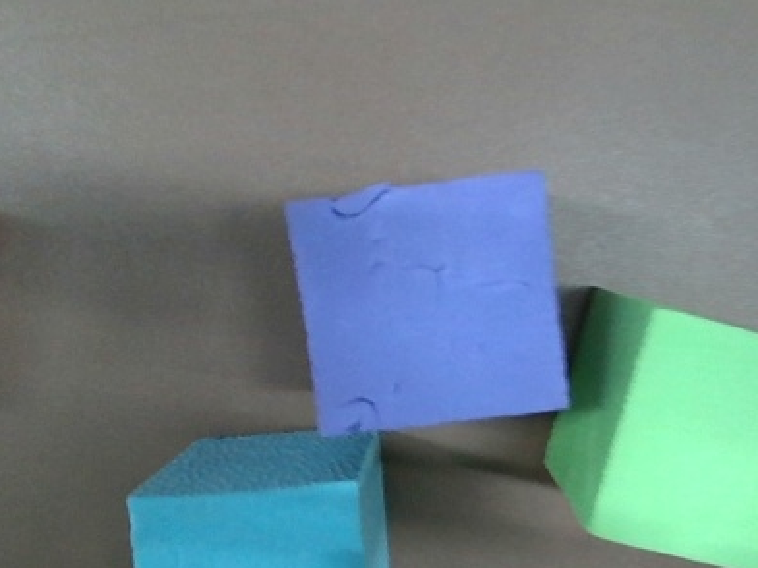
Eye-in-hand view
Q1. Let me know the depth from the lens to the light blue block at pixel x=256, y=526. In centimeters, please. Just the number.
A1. 18.8

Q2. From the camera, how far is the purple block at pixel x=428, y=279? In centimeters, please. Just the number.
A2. 18.0

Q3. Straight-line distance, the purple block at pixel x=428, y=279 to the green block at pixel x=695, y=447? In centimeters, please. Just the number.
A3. 7.8

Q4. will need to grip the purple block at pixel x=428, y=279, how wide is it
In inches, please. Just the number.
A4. 2.4

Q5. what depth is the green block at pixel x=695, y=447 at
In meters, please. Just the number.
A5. 0.185

